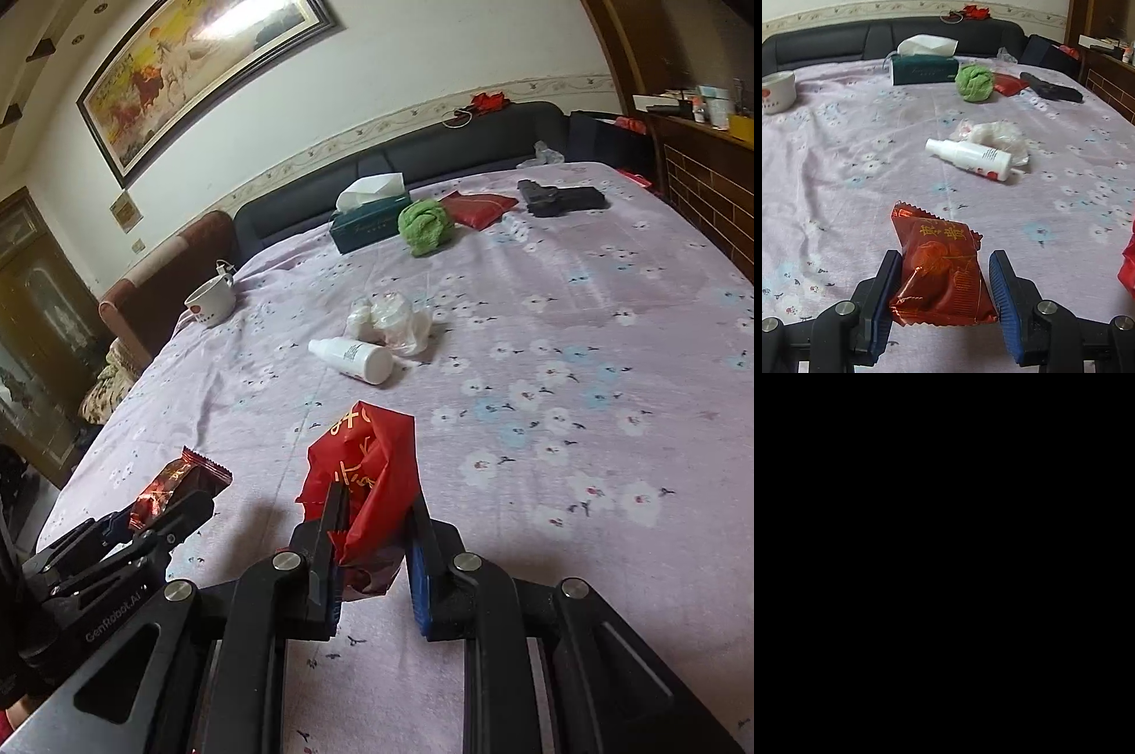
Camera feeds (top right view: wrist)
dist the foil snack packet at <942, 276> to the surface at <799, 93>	54.4 centimeters
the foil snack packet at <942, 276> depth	9.7 centimeters
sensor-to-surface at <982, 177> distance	28.6 centimeters
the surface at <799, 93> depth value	47.4 centimeters
